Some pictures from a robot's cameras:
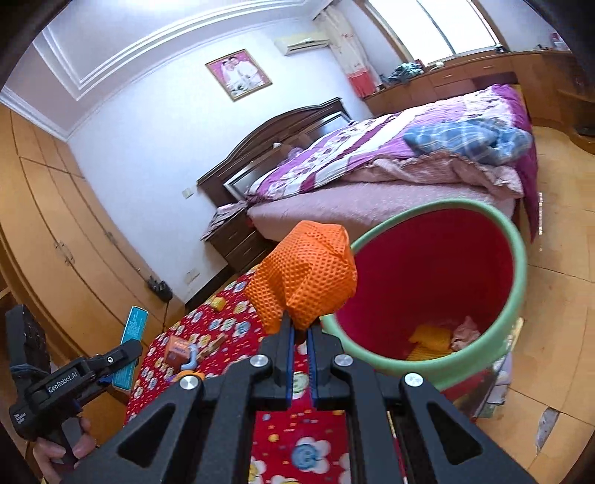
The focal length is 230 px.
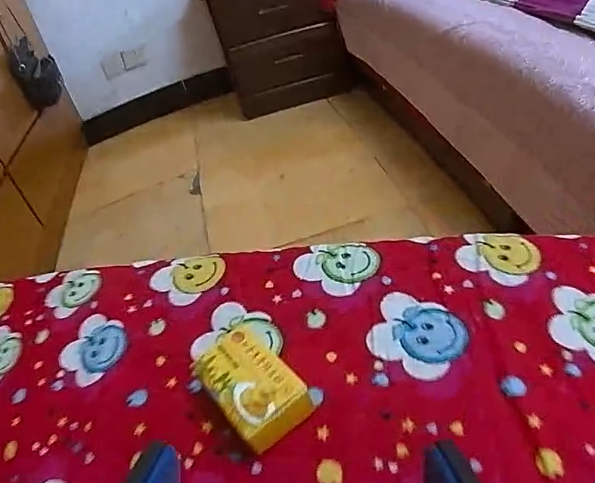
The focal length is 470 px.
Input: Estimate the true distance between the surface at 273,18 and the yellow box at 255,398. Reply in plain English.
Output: Around 5.0 ft.
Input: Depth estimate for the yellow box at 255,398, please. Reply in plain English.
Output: About 0.5 ft from the camera.
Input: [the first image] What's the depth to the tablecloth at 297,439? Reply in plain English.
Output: It's about 0.5 ft away.
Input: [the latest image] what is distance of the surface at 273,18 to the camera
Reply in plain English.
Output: Roughly 4.7 ft.
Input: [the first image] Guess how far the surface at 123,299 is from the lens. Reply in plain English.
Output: Depth: 3.5 ft.
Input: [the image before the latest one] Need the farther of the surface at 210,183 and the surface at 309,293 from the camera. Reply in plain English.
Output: The surface at 210,183.
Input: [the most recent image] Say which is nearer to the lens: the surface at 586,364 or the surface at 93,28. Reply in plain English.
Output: That would be the surface at 586,364.
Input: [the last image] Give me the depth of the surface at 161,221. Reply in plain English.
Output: Close to 4.3 ft.
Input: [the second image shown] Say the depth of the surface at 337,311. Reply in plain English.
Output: About 0.6 ft from the camera.
